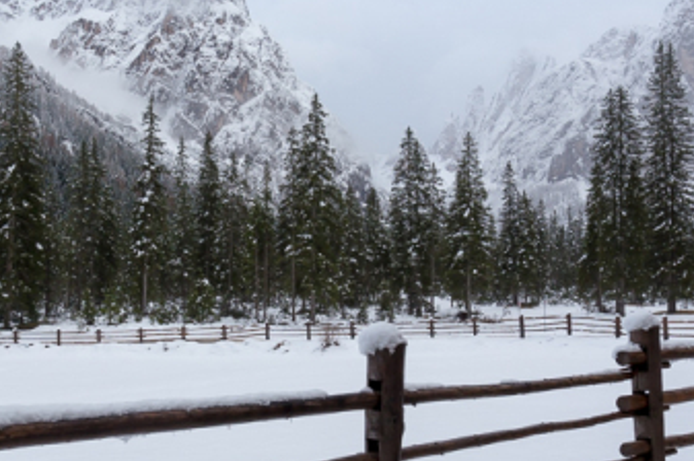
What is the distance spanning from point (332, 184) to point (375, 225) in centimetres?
1708

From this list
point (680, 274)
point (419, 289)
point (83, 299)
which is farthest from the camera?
point (419, 289)

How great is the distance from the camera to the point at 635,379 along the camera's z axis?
237 inches

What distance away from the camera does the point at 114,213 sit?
60.1 metres

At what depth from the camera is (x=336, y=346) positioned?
97.5 ft

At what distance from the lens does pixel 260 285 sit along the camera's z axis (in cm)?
6511

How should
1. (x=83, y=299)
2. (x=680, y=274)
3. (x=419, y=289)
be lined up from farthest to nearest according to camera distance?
(x=419, y=289)
(x=83, y=299)
(x=680, y=274)

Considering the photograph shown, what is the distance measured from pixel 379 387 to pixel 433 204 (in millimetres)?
57956

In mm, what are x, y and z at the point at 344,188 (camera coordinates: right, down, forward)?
(-269, -3692, 68384)

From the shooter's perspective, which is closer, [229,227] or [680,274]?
[680,274]

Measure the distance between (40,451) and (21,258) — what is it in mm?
37907

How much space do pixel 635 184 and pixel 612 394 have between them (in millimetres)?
37652

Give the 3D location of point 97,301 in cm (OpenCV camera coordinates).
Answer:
(-2256, 655, 6607)

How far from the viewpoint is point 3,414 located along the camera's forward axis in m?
2.93

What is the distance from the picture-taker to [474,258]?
56.2 meters

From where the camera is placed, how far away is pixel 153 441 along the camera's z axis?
11270 millimetres

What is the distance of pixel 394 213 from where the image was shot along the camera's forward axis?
64735mm

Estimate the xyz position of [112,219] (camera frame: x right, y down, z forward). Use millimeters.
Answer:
(-18974, -780, 59398)

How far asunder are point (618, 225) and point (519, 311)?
19791mm

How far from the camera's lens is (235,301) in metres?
67.1

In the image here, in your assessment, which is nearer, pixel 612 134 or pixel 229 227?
pixel 612 134

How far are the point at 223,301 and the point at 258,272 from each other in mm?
4009
